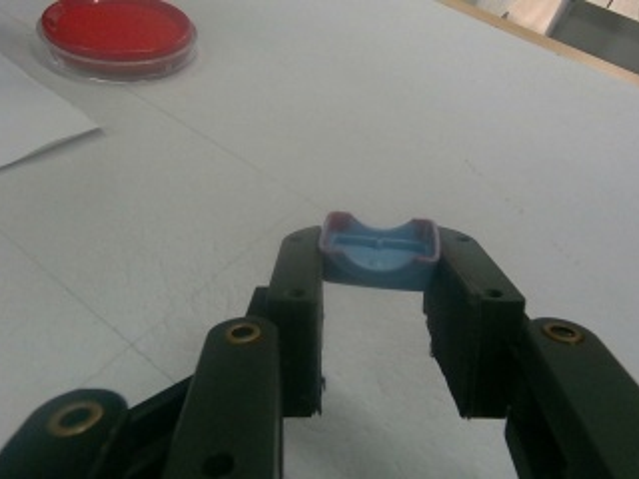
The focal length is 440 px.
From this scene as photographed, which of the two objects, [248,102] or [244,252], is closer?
[244,252]

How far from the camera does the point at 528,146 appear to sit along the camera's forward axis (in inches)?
9.92

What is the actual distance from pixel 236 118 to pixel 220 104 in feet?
0.046

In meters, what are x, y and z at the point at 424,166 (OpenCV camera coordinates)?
(0.054, -0.038, 0.223)

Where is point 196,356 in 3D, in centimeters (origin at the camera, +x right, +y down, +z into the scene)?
(-3.8, 3.7, 13.8)

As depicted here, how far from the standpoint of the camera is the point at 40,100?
20.8 centimetres

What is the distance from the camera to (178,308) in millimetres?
148

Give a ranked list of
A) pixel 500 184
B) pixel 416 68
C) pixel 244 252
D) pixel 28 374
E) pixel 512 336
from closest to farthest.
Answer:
pixel 512 336
pixel 28 374
pixel 244 252
pixel 500 184
pixel 416 68

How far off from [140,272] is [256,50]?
0.587 ft

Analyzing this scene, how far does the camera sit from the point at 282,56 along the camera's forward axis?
27.5 centimetres

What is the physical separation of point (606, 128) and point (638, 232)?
103 millimetres

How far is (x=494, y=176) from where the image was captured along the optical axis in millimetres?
228

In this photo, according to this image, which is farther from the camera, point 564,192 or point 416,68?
point 416,68

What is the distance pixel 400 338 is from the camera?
0.154 meters

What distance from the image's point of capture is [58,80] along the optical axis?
8.71 inches

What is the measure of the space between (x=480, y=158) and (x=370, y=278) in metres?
0.183

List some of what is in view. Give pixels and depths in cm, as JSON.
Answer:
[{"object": "dish", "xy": [118, 34], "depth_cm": 23.5}]

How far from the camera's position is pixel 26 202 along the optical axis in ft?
0.551
